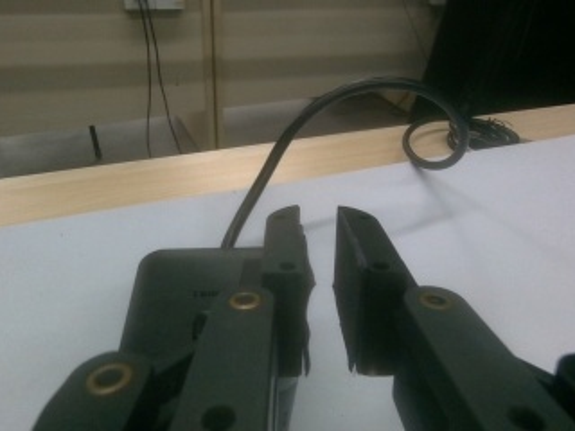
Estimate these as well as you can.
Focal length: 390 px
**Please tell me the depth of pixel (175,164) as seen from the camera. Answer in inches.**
14.0

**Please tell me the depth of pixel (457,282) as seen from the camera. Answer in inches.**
9.5

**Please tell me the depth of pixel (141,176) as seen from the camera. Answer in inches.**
13.3

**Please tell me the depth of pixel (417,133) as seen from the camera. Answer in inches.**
17.2

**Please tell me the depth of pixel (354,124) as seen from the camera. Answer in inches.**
71.1

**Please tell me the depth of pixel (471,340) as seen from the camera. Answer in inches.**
2.4

